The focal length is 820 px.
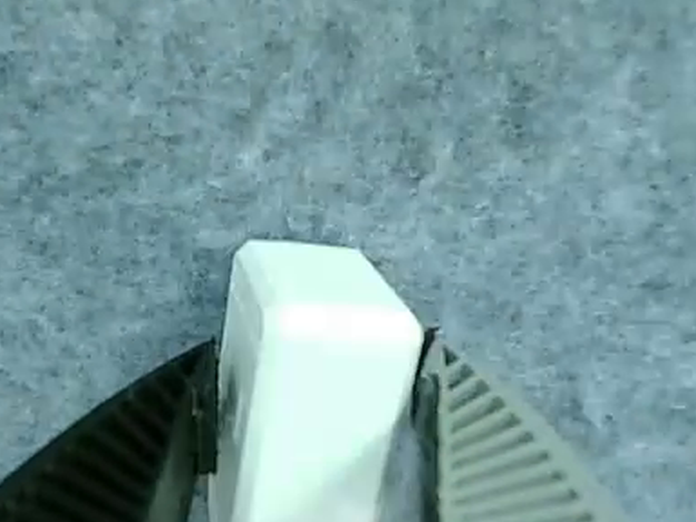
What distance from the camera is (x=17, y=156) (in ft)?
0.377

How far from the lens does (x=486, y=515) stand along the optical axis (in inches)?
3.61

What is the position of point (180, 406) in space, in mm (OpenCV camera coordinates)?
(-23, 20, 110)

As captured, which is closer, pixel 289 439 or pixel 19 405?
pixel 289 439

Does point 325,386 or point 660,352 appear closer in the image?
point 325,386

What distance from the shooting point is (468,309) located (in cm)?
13.1

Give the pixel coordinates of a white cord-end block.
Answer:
[310, 437]

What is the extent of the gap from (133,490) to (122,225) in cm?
4.1

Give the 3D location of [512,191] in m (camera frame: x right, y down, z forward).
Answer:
(0.024, -0.010, 0.125)

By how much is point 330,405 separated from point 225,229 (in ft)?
0.108

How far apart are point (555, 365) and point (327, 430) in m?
0.047

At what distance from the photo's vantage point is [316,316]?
0.334 feet

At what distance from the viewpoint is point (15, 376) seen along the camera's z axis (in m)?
0.128

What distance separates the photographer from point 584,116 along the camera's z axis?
0.122m

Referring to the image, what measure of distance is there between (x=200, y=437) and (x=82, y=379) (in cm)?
2.7

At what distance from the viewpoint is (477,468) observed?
99 millimetres

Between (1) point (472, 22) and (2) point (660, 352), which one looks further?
(2) point (660, 352)

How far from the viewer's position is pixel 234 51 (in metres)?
0.113
